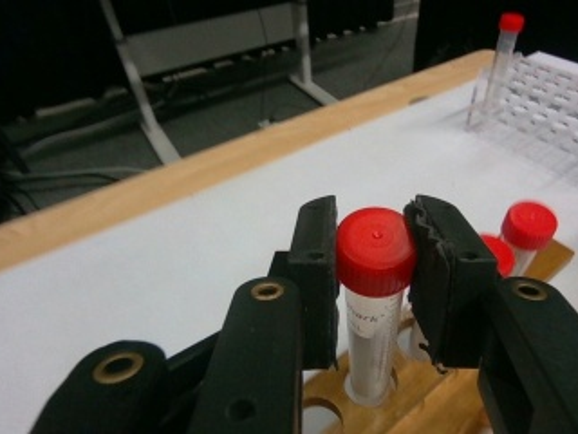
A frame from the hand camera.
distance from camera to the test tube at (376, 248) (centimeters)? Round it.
9 cm
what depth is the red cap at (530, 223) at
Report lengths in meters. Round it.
0.17 m
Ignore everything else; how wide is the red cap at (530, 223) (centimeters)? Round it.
2 cm
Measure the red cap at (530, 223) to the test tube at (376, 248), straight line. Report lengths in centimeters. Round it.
11 cm
